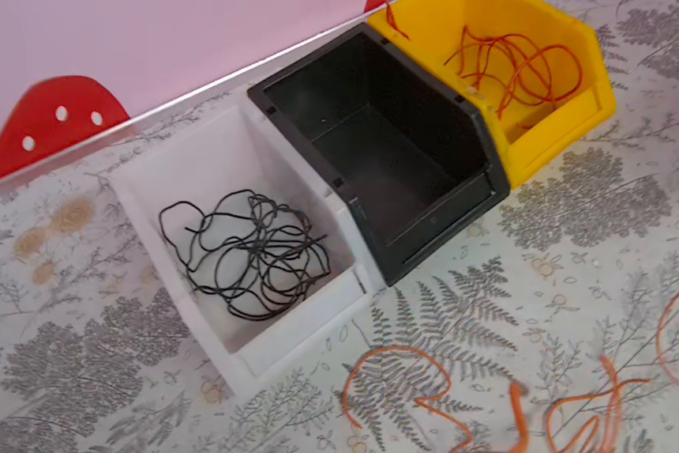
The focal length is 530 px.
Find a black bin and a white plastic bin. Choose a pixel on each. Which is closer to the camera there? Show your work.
Black bin: at (392, 137), depth ≈ 48.3 cm
White plastic bin: at (229, 153), depth ≈ 43.6 cm
Depths: 43.6 < 48.3
Answer: white plastic bin
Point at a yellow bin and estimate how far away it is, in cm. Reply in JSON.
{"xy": [477, 2], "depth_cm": 49.5}
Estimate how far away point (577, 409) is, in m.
0.339
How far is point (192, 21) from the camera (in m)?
0.534
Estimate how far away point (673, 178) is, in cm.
42.6
